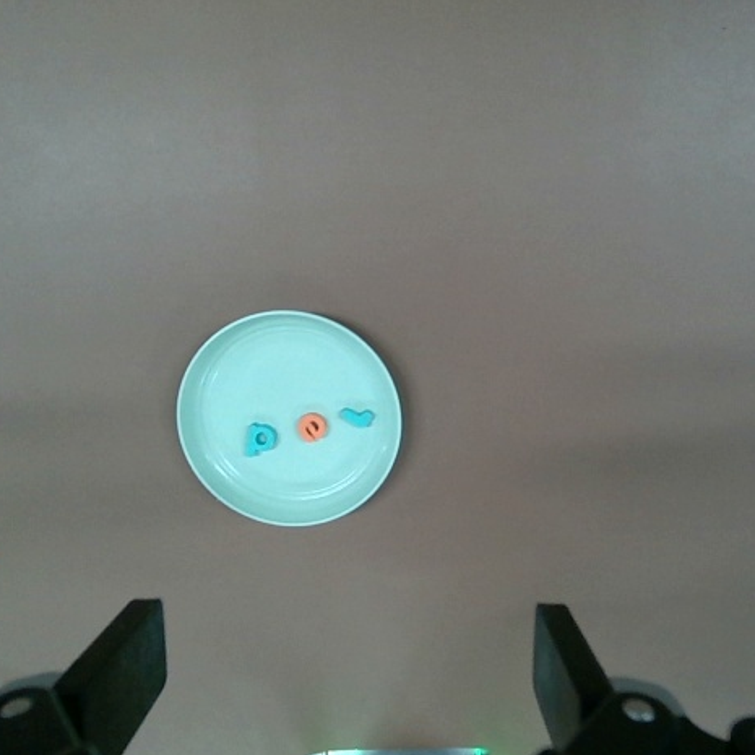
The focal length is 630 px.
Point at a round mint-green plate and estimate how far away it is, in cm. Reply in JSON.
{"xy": [271, 369], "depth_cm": 56.1}
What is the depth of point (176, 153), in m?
0.522
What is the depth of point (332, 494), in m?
0.581
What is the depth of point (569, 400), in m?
0.561
